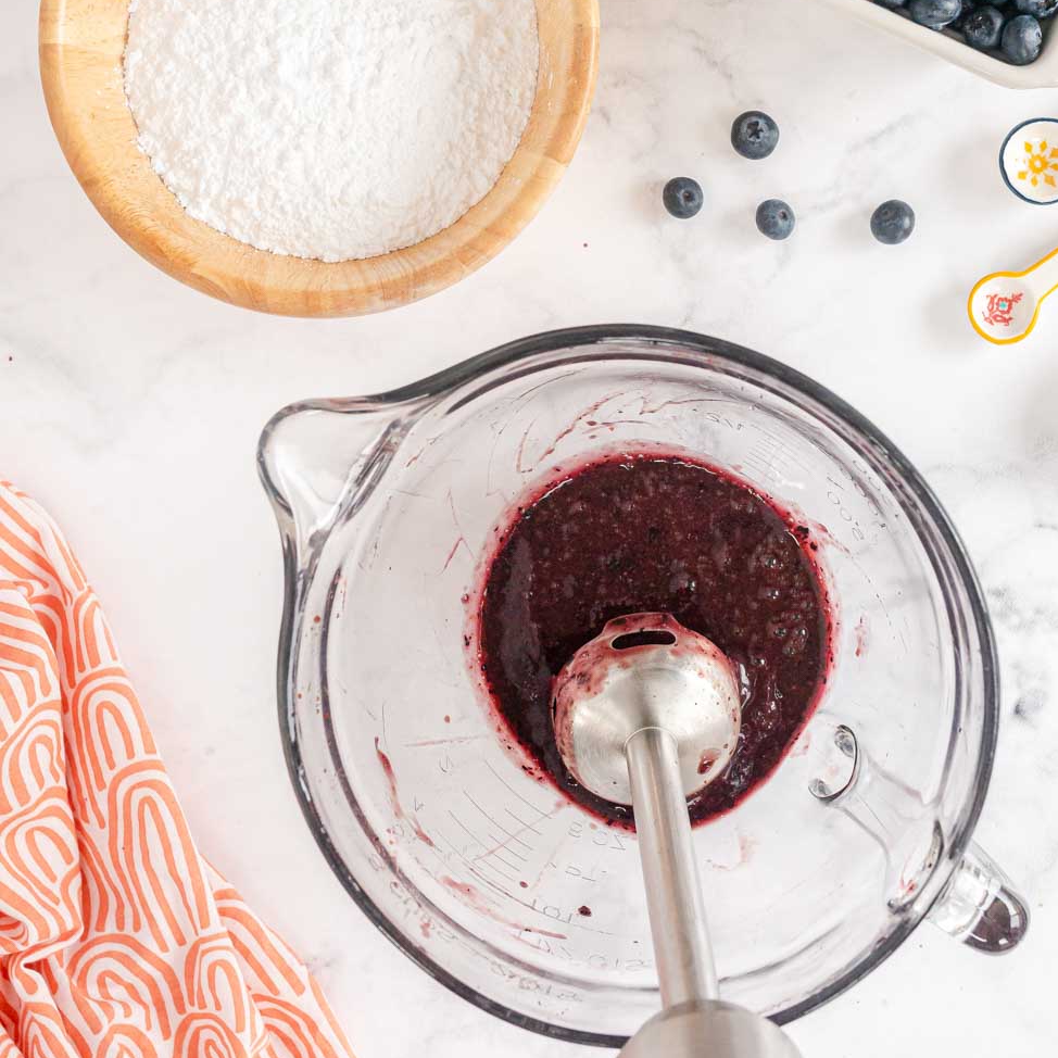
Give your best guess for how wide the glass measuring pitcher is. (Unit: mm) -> 199
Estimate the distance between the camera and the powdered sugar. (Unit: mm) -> 596
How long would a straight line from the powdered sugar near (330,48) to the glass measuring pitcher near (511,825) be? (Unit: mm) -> 229
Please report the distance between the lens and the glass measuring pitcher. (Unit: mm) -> 598
